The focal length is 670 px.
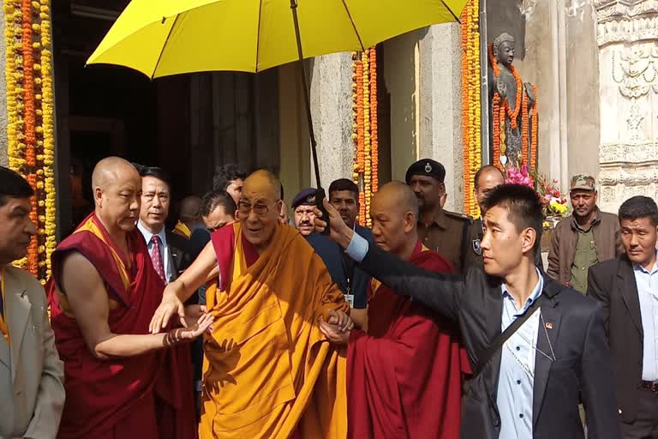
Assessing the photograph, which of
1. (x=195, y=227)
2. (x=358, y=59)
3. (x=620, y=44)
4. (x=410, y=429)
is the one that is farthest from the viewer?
(x=620, y=44)

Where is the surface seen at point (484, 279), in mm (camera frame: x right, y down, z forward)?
(630, 241, 2711)

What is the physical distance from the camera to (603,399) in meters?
2.41

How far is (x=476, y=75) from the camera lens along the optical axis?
830cm

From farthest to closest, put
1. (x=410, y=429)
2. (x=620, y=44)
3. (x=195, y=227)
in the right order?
(x=620, y=44) > (x=195, y=227) > (x=410, y=429)

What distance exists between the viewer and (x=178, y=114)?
29.8ft

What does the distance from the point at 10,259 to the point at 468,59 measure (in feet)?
22.2

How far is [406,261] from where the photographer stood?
9.53 ft

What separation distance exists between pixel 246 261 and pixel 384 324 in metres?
0.70

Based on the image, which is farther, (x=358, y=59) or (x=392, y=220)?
(x=358, y=59)

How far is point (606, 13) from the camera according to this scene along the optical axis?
10.4 metres

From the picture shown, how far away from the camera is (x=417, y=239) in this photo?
3170 mm

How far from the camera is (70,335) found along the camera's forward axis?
2.90 m

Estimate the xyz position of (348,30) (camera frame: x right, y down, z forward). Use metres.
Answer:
(0.11, -1.09, 3.86)

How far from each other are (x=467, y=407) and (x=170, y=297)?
133 cm

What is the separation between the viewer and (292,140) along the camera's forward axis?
848cm

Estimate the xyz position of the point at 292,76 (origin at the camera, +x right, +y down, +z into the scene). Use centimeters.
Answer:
(-46, -180, 845)

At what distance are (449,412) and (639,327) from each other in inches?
63.7

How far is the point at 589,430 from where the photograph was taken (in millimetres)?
2436

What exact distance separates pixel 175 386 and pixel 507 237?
1693 millimetres

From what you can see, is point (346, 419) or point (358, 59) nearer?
point (346, 419)

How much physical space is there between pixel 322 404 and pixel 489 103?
6.75 metres

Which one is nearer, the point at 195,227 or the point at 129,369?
the point at 129,369
